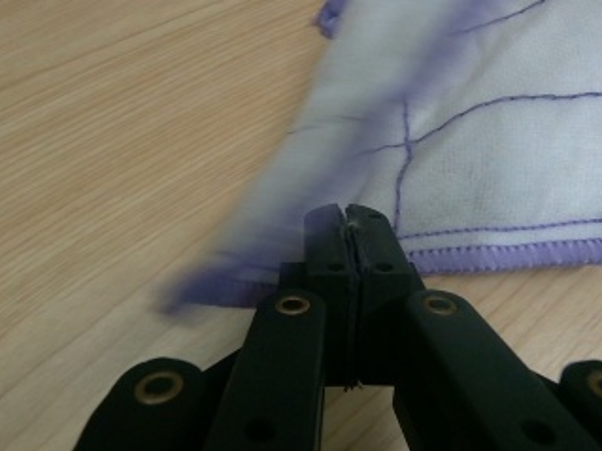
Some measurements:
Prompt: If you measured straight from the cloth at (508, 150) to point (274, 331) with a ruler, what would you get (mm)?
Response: Approximately 75 mm.

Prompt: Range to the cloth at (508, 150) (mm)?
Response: Approximately 100 mm.

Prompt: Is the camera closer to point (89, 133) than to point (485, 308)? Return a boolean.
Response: False

